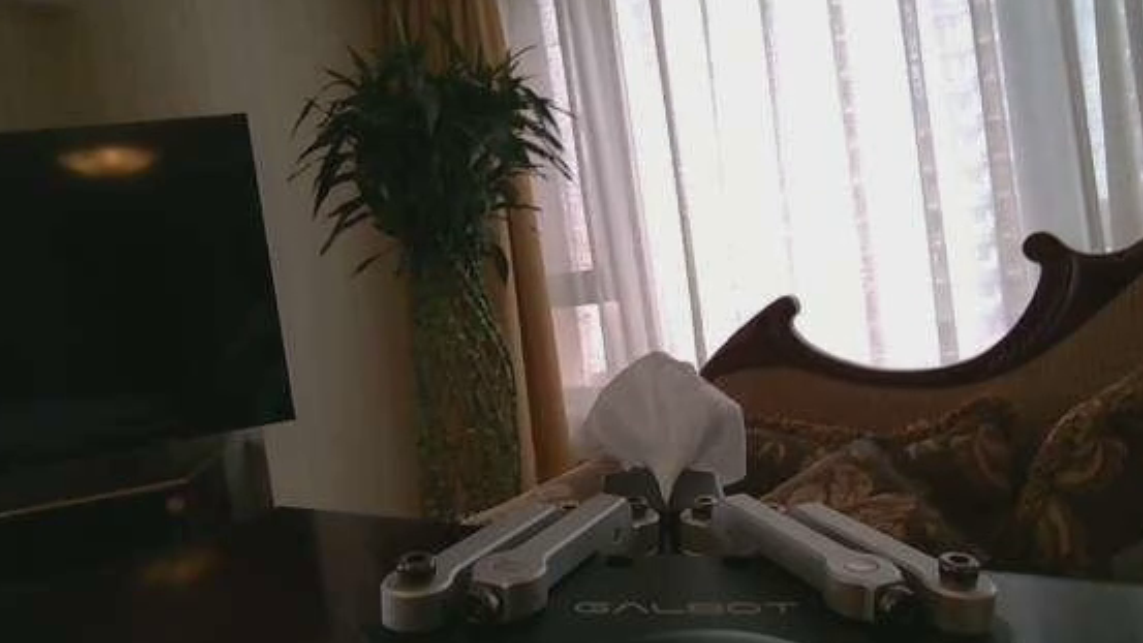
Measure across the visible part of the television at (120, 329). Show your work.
Physical span ≈ 90.9 cm
Endpoints: (105, 127), (130, 446)
Span in pixels = sqrt((130 - 105)^2 + (446 - 127)^2) = 320 px
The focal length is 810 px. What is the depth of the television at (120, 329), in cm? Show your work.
Distance = focal length * physical span / span in pixels = 810 * 90.9 / 320 = 230.1 cm
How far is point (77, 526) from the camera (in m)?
2.148
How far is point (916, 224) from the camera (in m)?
2.226
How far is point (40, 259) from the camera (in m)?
2.204
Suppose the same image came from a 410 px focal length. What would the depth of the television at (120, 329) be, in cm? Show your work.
Distance = focal length * physical span / span in pixels = 410 * 90.9 / 320 = 116.5 cm
